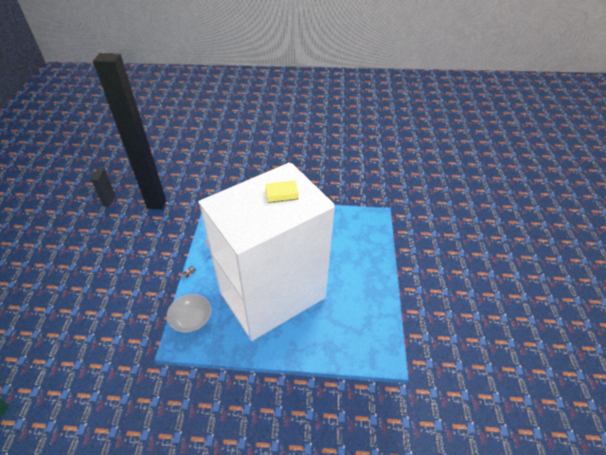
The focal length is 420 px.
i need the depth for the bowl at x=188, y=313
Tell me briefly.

Somewhere near 1.52 m.

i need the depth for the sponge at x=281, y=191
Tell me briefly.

Somewhere near 1.22 m.

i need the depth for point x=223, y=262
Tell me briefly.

Somewhere near 1.37 m.

